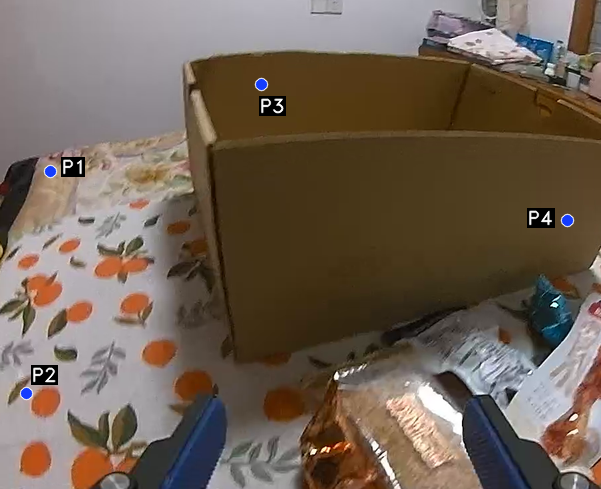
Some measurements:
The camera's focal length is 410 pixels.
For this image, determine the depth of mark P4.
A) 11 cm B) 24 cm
B
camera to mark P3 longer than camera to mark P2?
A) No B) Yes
B
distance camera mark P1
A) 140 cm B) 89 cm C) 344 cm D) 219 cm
B
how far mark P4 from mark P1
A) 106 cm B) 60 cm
A
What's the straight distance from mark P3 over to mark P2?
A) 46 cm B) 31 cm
B
